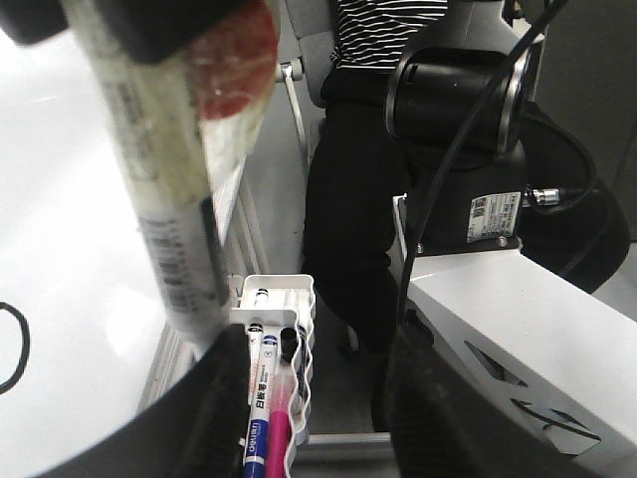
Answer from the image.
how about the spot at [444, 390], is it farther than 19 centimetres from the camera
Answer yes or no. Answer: No
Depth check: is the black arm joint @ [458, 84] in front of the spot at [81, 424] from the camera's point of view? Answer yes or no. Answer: No
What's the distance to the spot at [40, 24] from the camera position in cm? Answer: Approximately 7.2 centimetres
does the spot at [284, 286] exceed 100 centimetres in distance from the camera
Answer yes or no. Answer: No
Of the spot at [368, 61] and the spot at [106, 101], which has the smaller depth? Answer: The spot at [106, 101]
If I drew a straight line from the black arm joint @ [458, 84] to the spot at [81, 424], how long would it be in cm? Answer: Approximately 27.9 centimetres
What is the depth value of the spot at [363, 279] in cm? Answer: Approximately 88.0 centimetres
